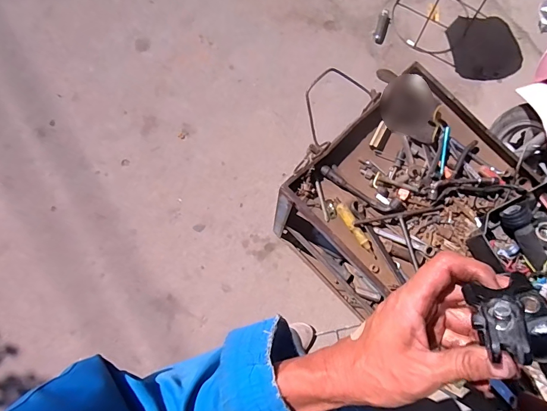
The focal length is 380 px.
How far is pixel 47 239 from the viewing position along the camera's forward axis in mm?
1355

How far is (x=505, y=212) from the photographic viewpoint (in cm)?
64.8

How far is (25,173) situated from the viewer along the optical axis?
143.0 cm

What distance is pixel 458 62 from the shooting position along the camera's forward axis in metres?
1.53

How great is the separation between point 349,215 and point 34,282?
1136mm

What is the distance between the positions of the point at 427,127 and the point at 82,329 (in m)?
1.20

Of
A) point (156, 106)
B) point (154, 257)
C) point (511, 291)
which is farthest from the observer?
point (156, 106)

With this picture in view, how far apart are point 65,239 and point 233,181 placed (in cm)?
60.9

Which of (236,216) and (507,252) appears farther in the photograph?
(236,216)

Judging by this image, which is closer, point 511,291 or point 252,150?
point 511,291

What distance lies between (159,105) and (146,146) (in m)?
0.18

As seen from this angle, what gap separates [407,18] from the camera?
5.252 ft

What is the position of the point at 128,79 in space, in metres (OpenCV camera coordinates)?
(-0.571, -0.497, 1.534)

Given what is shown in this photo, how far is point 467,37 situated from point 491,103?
308mm

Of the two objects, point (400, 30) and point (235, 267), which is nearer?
point (235, 267)

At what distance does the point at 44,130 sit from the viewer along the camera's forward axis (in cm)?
147.3

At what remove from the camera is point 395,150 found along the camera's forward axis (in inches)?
29.93

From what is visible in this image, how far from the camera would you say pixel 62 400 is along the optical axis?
10.87 inches

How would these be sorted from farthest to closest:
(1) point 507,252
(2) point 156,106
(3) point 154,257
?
(2) point 156,106 > (3) point 154,257 > (1) point 507,252

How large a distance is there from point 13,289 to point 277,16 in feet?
4.63

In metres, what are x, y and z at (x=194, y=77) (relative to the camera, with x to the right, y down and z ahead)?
(-0.315, -0.514, 1.540)

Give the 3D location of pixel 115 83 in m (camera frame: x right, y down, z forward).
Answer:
(-0.614, -0.474, 1.517)

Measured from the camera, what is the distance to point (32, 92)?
149.8 cm
